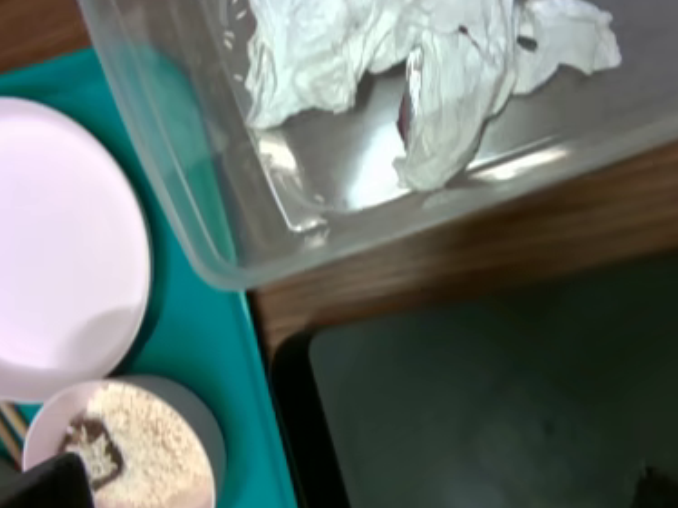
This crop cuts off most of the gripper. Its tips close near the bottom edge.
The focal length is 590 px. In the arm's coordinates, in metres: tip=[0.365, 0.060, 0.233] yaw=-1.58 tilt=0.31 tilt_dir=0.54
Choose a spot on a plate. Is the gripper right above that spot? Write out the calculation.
Plate: at (13, 231)
Where the gripper would land: (430, 262)
Gap right in the picture ≈ -0.262 m
Gap up in the picture ≈ 0.012 m
Picture right, in the arm's axes = (cos(yaw), sin(yaw)) = (cos(-1.58), sin(-1.58)) = (-0.009, -1.000)
Picture up, in the arm's axes = (-sin(yaw), cos(yaw)) = (1.000, -0.009)
Move = gap right * picture right + gap up * picture up = -0.262 * (-0.009, -1.000) + 0.012 * (1.000, -0.009) = (0.014, 0.262) m
Goal = tip + move = (0.365, 0.060) + (0.014, 0.262) = (0.379, 0.322) m
Distance to move = sqrt(0.014^2 + 0.262^2) = 0.262 m
Lined up (within 0.02 m)? 0.262 >= 0.02, so no
